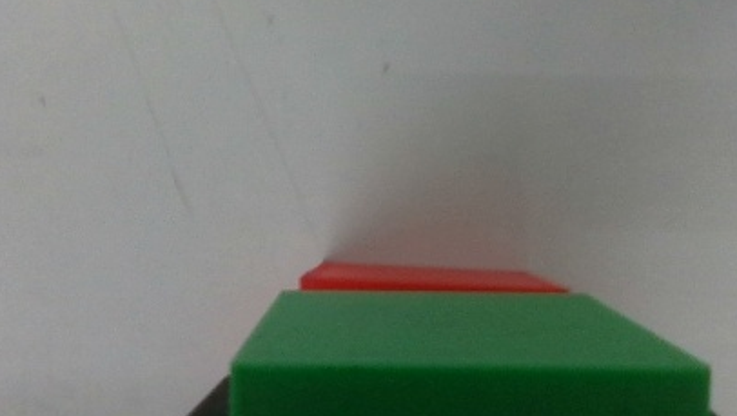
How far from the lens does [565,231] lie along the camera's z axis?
0.647 ft

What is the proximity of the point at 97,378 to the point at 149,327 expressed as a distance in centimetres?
1.8

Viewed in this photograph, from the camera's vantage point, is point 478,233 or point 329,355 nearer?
point 329,355

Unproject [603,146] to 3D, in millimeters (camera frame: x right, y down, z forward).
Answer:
(57, -15, 197)

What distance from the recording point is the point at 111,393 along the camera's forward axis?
7.86 inches

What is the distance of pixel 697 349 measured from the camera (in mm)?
197

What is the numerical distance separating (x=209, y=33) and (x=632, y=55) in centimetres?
10.1

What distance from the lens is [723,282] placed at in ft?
0.645

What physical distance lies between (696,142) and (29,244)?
0.161 meters

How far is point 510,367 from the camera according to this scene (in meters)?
0.092

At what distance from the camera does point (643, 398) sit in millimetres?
94

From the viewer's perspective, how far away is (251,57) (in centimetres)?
19.8

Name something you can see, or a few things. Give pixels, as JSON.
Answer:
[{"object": "red cube", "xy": [432, 280]}]

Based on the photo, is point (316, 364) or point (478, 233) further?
point (478, 233)

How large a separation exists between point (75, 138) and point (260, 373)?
0.126 meters

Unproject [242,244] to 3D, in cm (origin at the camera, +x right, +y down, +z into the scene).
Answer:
(-3.0, 0.9, 19.8)

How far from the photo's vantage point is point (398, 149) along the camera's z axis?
0.197m
